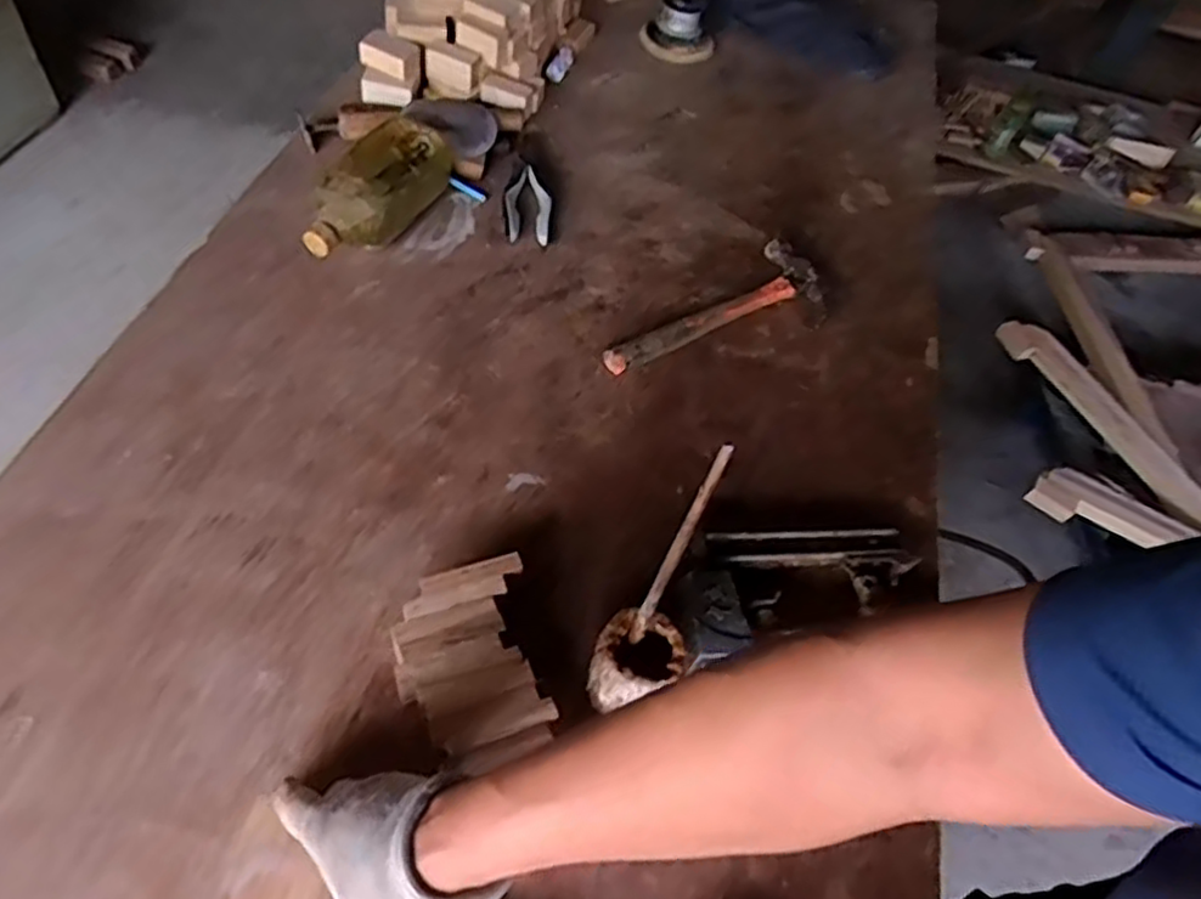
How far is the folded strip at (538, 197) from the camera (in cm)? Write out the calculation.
Edge pixels: (526, 164), (546, 247)
True size ≈ 10.4 cm
Size in the image = √((546 - 526)² + (247 - 164)²) = 85 px
Focal length ≈ 800 px
Distance = focal length · true size / size in the image = 800 · 10.4 / 85 = 97.9 cm
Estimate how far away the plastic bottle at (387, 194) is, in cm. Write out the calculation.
Edge pixels: (312, 255), (437, 131)
True size ≈ 19.6 cm
Size in the image = √((437 - 312)² + (255 - 131)²) = 176 px
Distance = focal length · true size / size in the image = 800 · 19.6 / 176 = 89.1 cm
